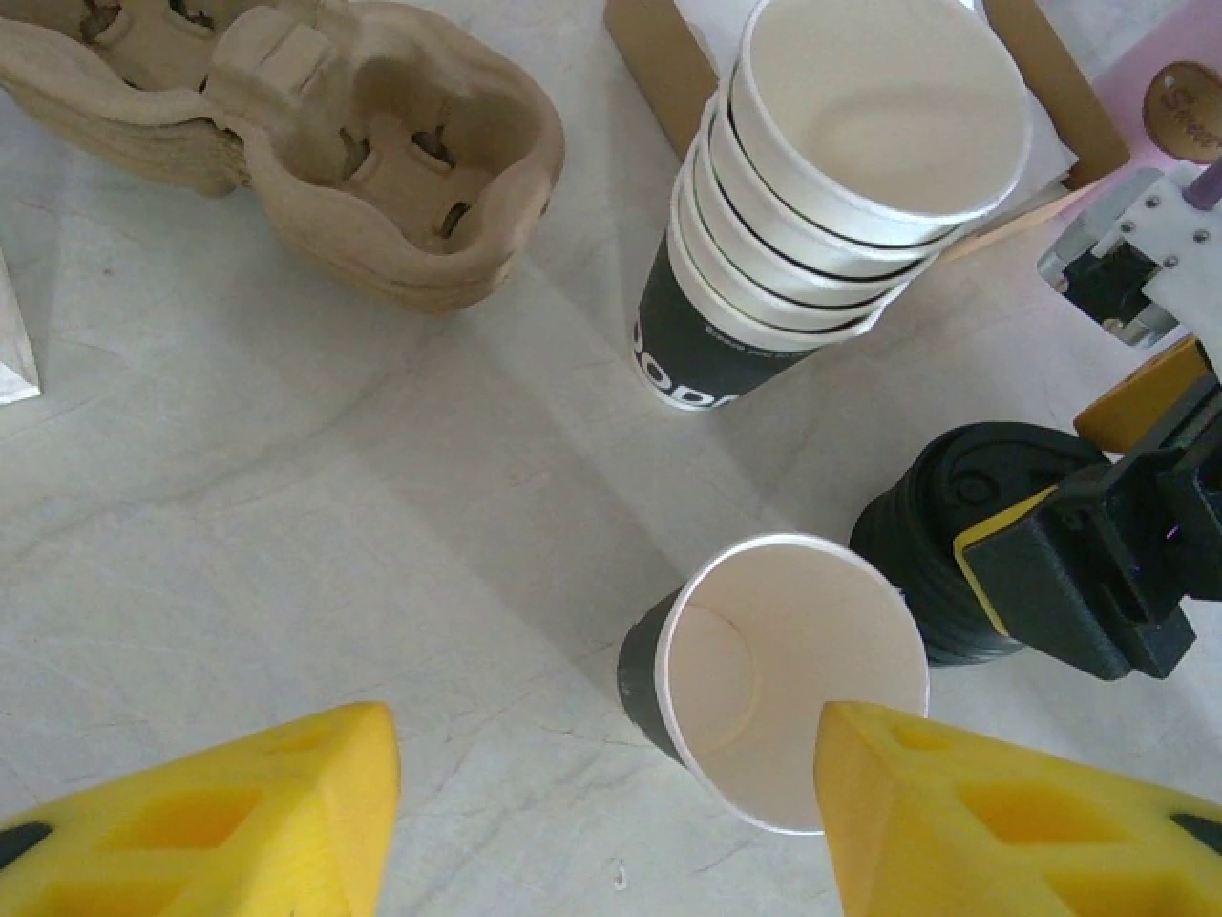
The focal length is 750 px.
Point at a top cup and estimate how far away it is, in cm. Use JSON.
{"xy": [881, 113], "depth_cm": 20.9}
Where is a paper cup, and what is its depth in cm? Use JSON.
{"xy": [787, 625], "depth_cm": 29.7}
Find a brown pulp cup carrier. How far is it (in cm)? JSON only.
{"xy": [396, 148], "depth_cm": 32.3}
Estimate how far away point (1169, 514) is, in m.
0.210
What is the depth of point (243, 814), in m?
0.068
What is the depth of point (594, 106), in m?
0.401
